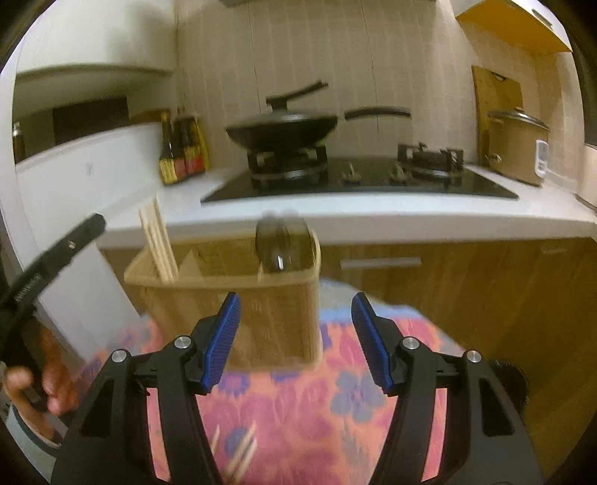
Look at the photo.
Need depth of the spot at pixel (x=343, y=232) from the camera. Give it in centimetres. 34.2 centimeters.
The spot at pixel (x=390, y=166) is how far from the camera? Give it in centimetres. 56.9 centimeters.
Pick the nearer of the spot at pixel (x=473, y=325) and the spot at pixel (x=428, y=342). The spot at pixel (x=428, y=342).
The spot at pixel (x=484, y=328) is how far from the camera? Give it in centimetres. 43.8 centimeters.
